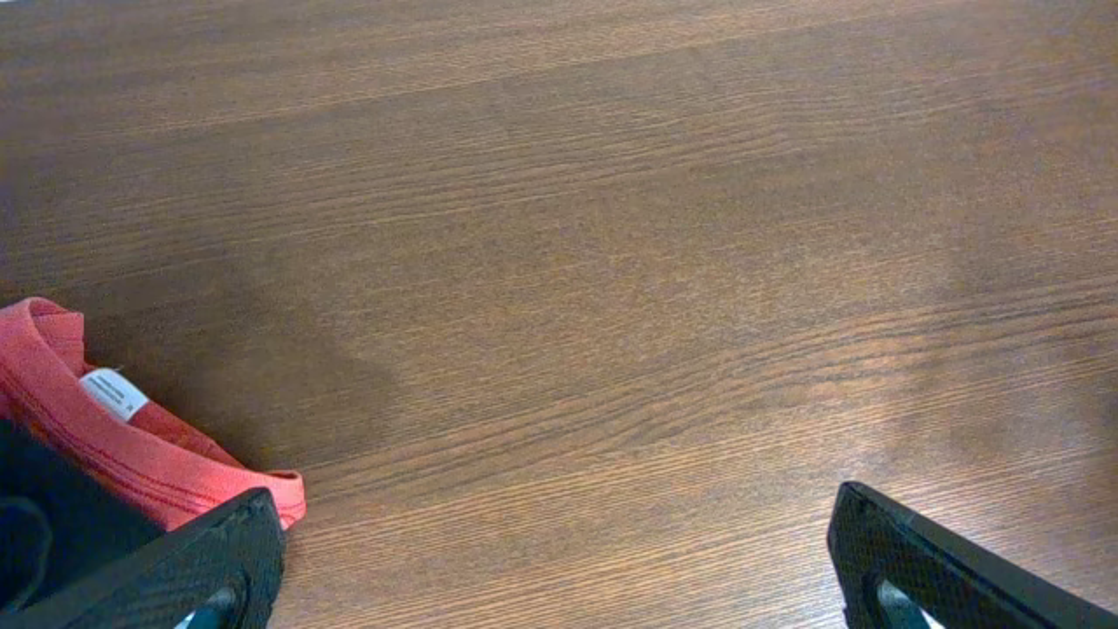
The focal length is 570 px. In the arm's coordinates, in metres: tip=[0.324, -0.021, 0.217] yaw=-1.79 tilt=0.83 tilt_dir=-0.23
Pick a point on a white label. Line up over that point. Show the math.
White label: pixel (114, 392)
Going straight down, the gripper lands at: (552, 530)
Error right in the picture: about -0.200 m
Error up in the picture: about 0.056 m
Picture right, in the arm's axes = (cos(yaw), sin(yaw)) = (cos(-1.79), sin(-1.79)) = (-0.217, -0.976)
Picture up, in the arm's axes = (-sin(yaw), cos(yaw)) = (0.976, -0.217)
Move = error right * picture right + error up * picture up = -0.200 * (-0.217, -0.976) + 0.056 * (0.976, -0.217) = (0.098, 0.183) m
Goal = tip + move = (0.324, -0.021) + (0.098, 0.183) = (0.422, 0.162) m
Length of the move = sqrt(0.098^2 + 0.183^2) = 0.208 m
Lined up already (within 0.02 m)? 0.208 >= 0.02, so no
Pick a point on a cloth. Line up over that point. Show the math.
Cloth: pixel (149, 456)
Going straight down, the gripper lands at: (552, 530)
Error right in the picture: about -0.174 m
Error up in the picture: about 0.027 m
Picture right, in the arm's axes = (cos(yaw), sin(yaw)) = (cos(-1.79), sin(-1.79)) = (-0.217, -0.976)
Picture up, in the arm's axes = (-sin(yaw), cos(yaw)) = (0.976, -0.217)
Move = error right * picture right + error up * picture up = -0.174 * (-0.217, -0.976) + 0.027 * (0.976, -0.217) = (0.064, 0.164) m
Goal = tip + move = (0.324, -0.021) + (0.064, 0.164) = (0.388, 0.143) m
Length of the move = sqrt(0.064^2 + 0.164^2) = 0.176 m
Lined up already (within 0.02 m)? 0.176 >= 0.02, so no
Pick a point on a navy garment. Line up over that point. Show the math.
Navy garment: pixel (72, 530)
Going straight down, the gripper lands at: (552, 530)
Error right in the picture: about -0.181 m
Error up in the picture: about -0.002 m
Picture right, in the arm's axes = (cos(yaw), sin(yaw)) = (cos(-1.79), sin(-1.79)) = (-0.217, -0.976)
Picture up, in the arm's axes = (-sin(yaw), cos(yaw)) = (0.976, -0.217)
Move = error right * picture right + error up * picture up = -0.181 * (-0.217, -0.976) + (-0.002) * (0.976, -0.217) = (0.037, 0.177) m
Goal = tip + move = (0.324, -0.021) + (0.037, 0.177) = (0.361, 0.156) m
Length of the move = sqrt(0.037^2 + 0.177^2) = 0.181 m
Lined up already (within 0.02 m)? 0.181 >= 0.02, so no
